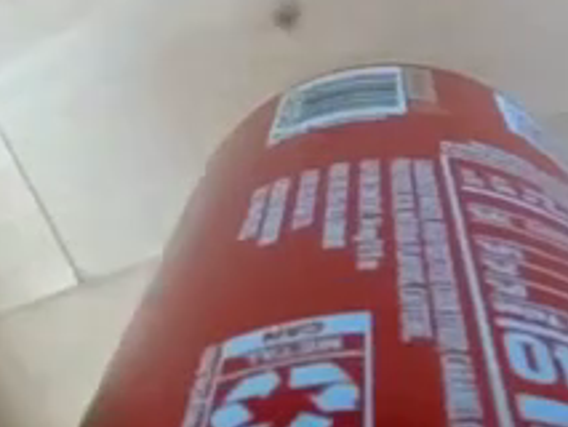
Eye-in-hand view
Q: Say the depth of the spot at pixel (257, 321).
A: 75mm
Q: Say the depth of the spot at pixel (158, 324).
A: 86mm
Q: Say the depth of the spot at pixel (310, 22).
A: 147mm
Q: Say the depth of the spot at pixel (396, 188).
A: 92mm
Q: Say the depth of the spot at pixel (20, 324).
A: 175mm
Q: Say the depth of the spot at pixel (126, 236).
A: 164mm
